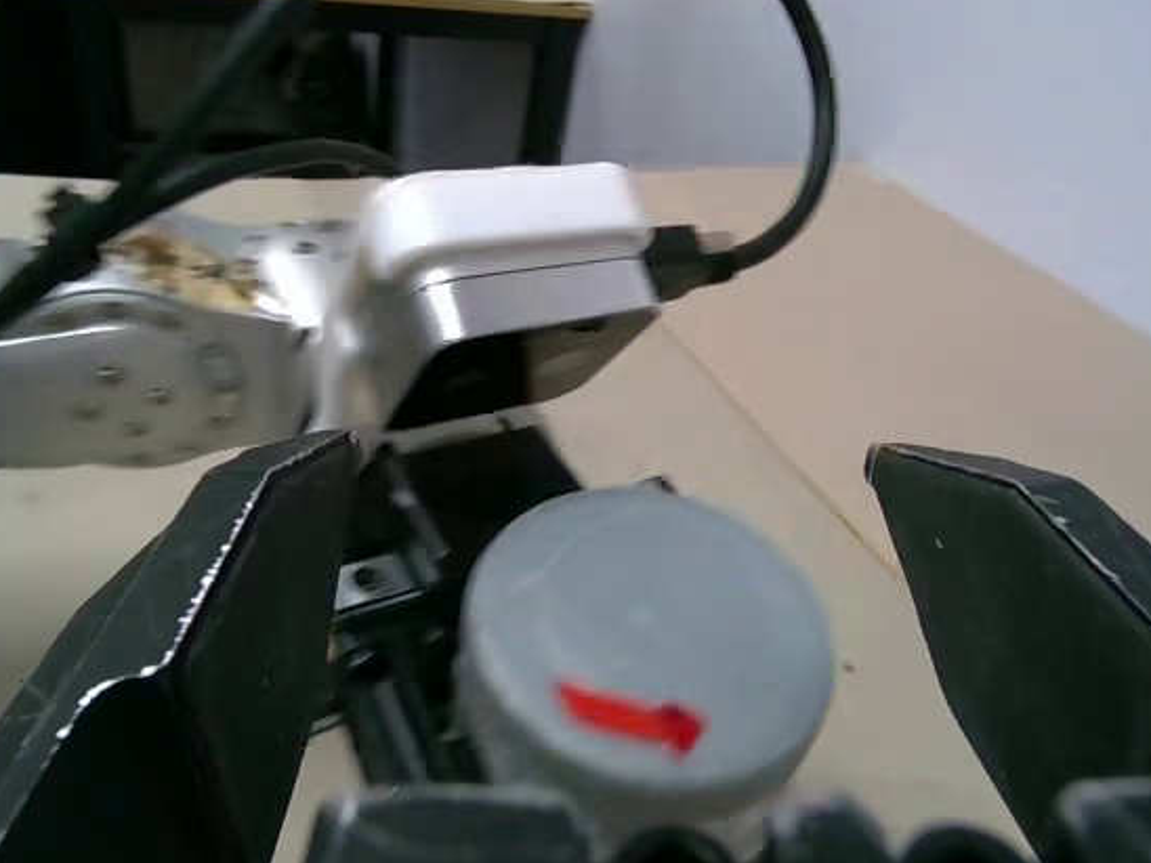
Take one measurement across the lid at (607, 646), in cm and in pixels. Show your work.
Real span ≈ 4.7 cm
Edge pixels: (476, 562), (796, 767)
Span in pixels = √((796 − 476)² + (767 − 562)²) = 380 px
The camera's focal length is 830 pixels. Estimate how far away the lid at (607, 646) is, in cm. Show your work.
Distance from the camera = focal length × real span / span in pixels = 830 × 4.7 / 380 = 10.3 cm
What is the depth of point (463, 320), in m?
0.116
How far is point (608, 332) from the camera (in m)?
0.132
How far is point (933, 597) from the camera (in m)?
0.090
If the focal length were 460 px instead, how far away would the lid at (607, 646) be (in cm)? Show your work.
Distance from the camera = focal length × real span / span in pixels = 460 × 4.7 / 380 = 5.7 cm
